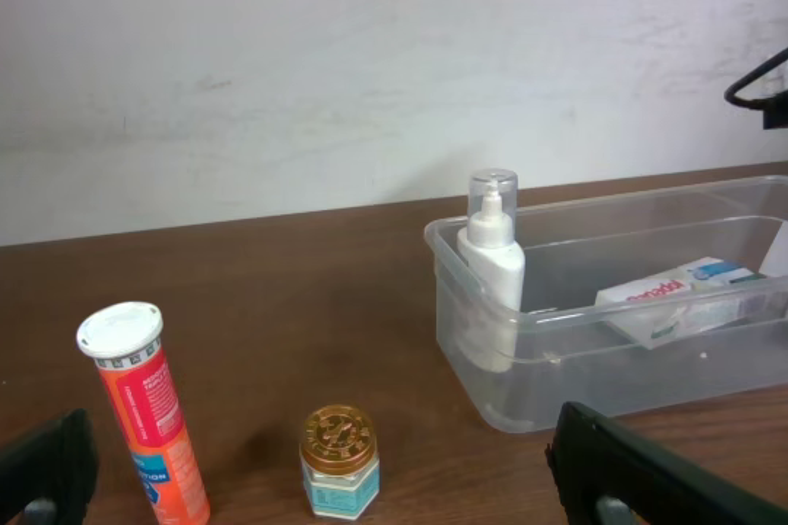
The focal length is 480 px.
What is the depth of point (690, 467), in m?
0.067
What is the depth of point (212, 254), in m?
0.541
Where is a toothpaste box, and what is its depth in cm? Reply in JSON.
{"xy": [671, 321], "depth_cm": 25.4}
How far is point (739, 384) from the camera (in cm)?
30.3
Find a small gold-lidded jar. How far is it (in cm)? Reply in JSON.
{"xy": [337, 435], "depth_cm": 24.4}
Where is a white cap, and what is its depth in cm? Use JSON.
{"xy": [120, 328], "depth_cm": 19.6}
